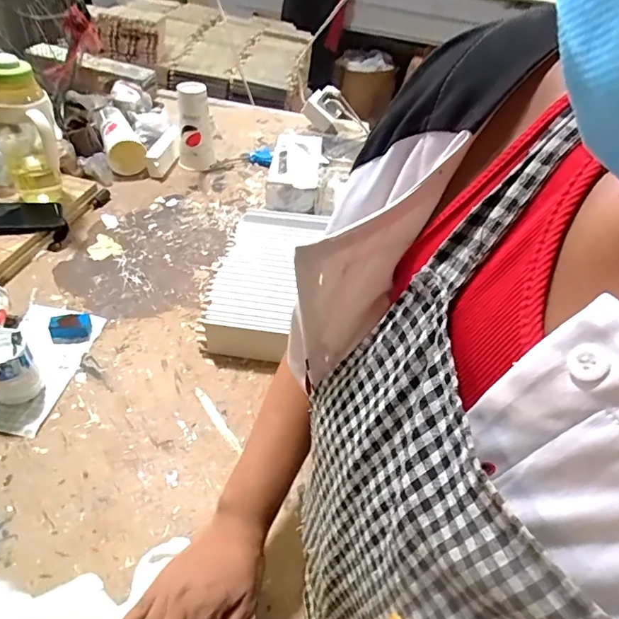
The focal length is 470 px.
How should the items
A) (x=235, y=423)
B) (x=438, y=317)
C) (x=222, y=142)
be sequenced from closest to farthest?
(x=438, y=317) < (x=235, y=423) < (x=222, y=142)

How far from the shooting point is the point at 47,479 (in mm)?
532

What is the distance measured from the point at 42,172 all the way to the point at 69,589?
80.4 centimetres

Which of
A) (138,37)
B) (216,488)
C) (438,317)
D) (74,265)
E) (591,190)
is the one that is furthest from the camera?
(138,37)

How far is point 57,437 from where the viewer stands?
0.572 m

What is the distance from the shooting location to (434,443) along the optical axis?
0.214m

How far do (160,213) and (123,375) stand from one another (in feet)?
1.515

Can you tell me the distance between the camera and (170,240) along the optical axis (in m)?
0.923

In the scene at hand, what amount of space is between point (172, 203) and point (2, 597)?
0.819 meters

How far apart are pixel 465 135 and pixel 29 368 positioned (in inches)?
23.17

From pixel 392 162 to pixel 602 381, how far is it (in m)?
0.174

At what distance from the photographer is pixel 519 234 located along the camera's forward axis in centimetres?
20.6

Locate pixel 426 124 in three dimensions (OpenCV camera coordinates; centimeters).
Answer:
(6.2, -9.9, 26.5)

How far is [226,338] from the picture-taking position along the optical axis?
0.682 meters

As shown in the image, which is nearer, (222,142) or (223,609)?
(223,609)

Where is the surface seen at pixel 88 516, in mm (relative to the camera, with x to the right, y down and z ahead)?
(-254, 238, 506)

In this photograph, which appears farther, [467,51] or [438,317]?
[467,51]

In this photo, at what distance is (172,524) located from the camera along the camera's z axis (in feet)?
1.658

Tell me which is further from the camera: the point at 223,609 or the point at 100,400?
the point at 100,400

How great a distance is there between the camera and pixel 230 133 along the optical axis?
132.5 cm

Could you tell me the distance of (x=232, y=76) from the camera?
6.700 feet

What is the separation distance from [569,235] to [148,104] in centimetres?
136.5

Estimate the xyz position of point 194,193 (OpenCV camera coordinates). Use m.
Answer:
(-0.265, -0.262, 1.078)
